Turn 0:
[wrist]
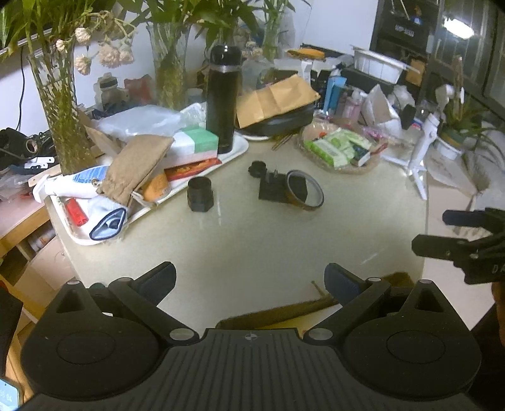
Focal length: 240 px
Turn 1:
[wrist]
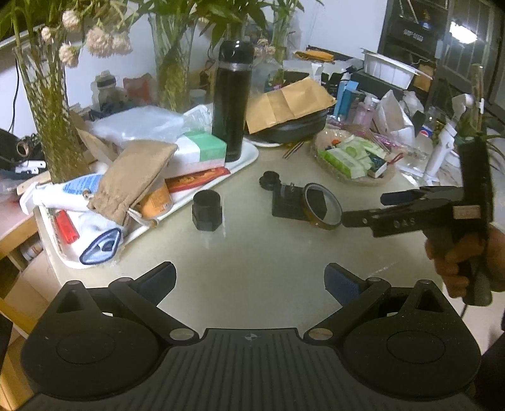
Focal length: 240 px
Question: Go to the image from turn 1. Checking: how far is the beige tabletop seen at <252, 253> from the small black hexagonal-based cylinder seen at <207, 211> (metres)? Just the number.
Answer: 0.084

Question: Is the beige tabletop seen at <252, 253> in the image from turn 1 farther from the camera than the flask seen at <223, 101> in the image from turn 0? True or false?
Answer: False.

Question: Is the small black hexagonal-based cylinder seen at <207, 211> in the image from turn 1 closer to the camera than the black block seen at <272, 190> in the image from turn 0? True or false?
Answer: True.

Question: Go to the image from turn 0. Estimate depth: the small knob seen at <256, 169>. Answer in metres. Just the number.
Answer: 0.465

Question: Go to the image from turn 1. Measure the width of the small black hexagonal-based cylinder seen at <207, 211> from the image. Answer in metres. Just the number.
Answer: 0.043

